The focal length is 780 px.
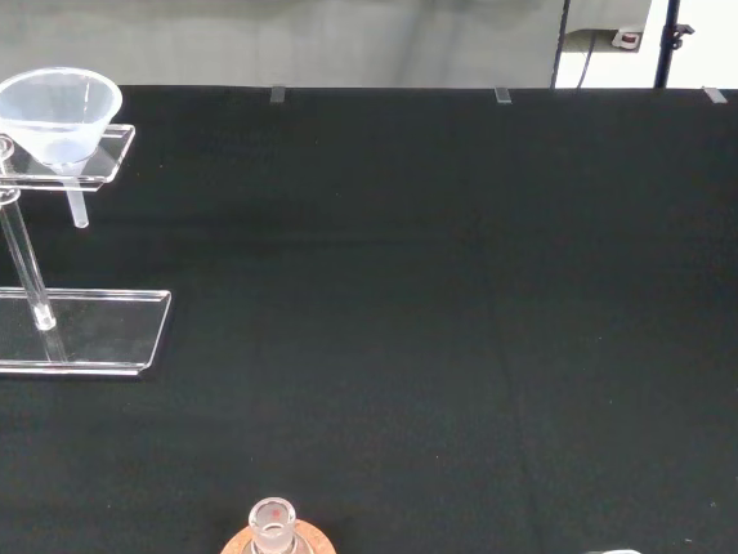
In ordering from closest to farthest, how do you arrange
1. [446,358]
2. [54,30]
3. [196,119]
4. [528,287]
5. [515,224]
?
[446,358]
[528,287]
[515,224]
[196,119]
[54,30]

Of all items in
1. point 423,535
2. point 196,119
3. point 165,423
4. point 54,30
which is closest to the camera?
point 423,535

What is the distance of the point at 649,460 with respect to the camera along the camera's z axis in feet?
1.99

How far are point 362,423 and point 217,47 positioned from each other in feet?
3.19

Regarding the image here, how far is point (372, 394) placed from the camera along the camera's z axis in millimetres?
648

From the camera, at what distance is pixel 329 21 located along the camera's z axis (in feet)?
4.51

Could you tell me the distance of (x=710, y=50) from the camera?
1.44 metres

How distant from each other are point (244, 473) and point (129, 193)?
395 millimetres

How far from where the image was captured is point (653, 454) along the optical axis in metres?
0.61

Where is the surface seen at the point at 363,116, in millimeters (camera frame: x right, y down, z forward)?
(-7, -204, 996)

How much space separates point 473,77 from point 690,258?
29.95 inches

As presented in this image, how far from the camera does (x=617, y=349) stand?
69.7 cm

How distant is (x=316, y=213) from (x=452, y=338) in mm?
227

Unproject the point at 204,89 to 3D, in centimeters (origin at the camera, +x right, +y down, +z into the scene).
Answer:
(-21.7, -24.7, 103.7)

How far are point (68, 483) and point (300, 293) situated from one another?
0.26m

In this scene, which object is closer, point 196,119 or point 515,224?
point 515,224

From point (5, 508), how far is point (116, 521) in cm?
8.0

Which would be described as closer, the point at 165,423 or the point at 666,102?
the point at 165,423

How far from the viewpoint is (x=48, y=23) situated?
1353 mm

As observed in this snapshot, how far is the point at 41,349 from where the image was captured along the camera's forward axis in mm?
672

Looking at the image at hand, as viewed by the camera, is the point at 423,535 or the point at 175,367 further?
the point at 175,367

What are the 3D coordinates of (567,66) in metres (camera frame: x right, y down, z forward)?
(0.371, -0.395, 1.479)

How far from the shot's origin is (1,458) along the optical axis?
1.944 feet
